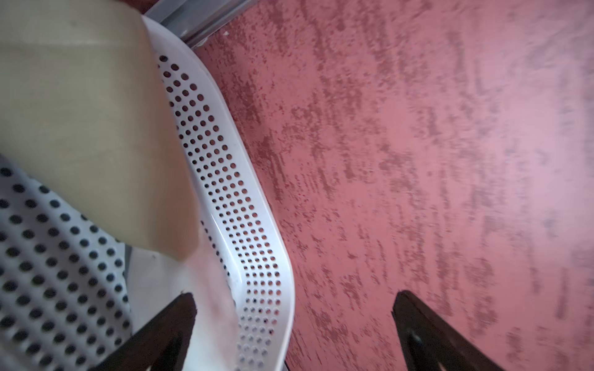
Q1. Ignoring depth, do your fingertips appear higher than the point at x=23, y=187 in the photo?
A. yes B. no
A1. B. no

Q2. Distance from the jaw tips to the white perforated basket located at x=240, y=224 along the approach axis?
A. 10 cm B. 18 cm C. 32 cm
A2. B. 18 cm

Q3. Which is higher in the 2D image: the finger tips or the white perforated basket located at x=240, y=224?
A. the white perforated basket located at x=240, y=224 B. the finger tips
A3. A. the white perforated basket located at x=240, y=224

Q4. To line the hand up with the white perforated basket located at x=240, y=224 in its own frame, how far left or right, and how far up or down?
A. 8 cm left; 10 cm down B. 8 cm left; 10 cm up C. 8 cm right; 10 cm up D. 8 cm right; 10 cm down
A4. A. 8 cm left; 10 cm down

